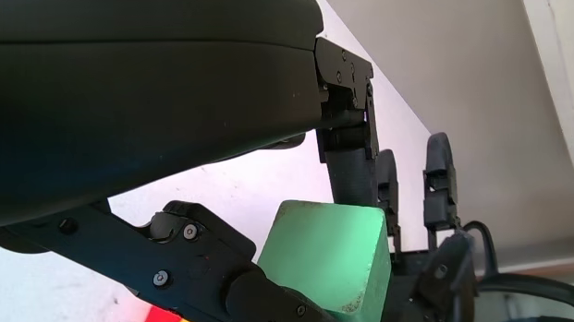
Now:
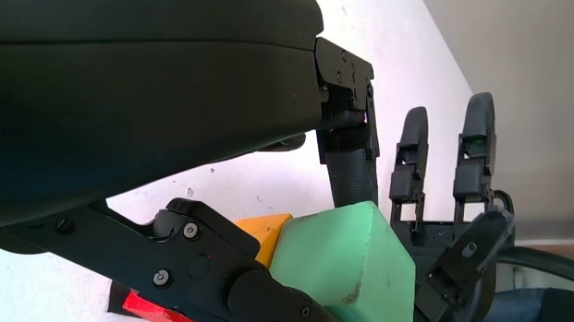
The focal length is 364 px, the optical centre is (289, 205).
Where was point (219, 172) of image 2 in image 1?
hidden
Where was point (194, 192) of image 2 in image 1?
hidden
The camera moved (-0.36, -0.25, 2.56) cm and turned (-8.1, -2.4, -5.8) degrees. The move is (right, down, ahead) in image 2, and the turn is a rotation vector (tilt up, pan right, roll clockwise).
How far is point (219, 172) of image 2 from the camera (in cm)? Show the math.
Match in image 1: hidden, so can't triangulate
Depth ~ 24.9 cm
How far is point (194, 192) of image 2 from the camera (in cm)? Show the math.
Match in image 1: hidden, so can't triangulate
Depth ~ 23.3 cm
